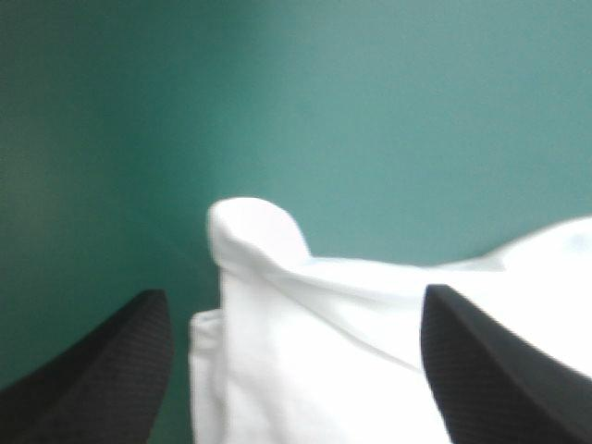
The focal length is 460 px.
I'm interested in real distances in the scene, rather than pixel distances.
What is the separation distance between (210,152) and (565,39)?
0.23 m

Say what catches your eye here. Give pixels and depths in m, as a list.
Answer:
- T-shirt (258, 230): 0.251 m

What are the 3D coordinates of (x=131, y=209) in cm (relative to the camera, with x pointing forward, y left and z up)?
(25.4, 8.9, -0.6)

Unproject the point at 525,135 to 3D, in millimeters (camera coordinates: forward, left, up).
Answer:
(271, -137, 37)

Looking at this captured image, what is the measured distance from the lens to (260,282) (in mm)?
244

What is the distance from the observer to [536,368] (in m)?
0.08

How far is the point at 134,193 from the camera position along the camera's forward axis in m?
0.26

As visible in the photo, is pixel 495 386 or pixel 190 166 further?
pixel 190 166

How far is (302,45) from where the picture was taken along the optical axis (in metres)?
0.29

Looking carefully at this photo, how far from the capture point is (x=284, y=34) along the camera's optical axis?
290mm

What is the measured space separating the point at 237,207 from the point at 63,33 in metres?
0.16

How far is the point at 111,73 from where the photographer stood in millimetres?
280

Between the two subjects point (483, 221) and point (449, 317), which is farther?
point (483, 221)

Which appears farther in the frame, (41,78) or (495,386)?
(41,78)

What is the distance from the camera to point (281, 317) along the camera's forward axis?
0.24 m

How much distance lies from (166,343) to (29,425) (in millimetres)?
53

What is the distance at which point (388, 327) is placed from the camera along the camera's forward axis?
240 mm

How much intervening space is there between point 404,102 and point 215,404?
198 millimetres
